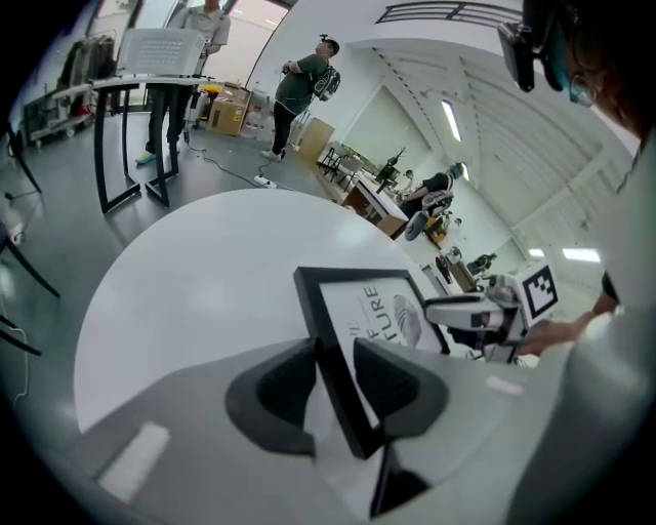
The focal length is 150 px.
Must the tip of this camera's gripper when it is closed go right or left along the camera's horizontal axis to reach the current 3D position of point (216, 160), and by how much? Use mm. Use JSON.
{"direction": "left", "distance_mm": 1226}

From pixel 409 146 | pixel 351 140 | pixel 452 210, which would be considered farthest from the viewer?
pixel 452 210

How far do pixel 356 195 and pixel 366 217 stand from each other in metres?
0.289

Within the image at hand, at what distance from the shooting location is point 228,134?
1.721 metres

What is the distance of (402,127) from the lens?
3.414 metres

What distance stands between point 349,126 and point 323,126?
2.217ft

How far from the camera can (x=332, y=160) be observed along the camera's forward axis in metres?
3.335

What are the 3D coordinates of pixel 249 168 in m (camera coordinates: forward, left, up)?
(1.440, 0.919, 1.019)

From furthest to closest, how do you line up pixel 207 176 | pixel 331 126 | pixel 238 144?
pixel 331 126, pixel 238 144, pixel 207 176

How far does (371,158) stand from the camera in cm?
415.1

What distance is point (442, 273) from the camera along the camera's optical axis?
108.0 cm

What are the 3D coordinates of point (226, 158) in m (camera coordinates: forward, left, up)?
(1.335, 1.190, 1.143)

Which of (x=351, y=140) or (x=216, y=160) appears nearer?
(x=216, y=160)

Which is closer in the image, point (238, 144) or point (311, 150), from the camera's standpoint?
point (238, 144)

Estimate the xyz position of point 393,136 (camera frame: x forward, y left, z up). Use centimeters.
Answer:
(363.7, -175.6, 362.5)

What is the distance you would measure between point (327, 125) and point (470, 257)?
6.263 meters

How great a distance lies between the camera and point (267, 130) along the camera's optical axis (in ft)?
6.940

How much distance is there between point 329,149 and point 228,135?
240.2 centimetres

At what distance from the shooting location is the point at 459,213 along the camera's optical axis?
15.119ft

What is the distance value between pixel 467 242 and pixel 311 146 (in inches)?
236.85

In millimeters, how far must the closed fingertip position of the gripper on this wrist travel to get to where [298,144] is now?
3990

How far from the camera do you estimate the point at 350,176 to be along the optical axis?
10.790ft

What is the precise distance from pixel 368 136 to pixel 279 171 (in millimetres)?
3238

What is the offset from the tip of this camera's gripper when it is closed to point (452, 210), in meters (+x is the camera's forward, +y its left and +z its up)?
(4.642, -4.423, 1.913)

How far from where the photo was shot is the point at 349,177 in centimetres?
331.1

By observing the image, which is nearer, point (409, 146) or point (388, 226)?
point (388, 226)
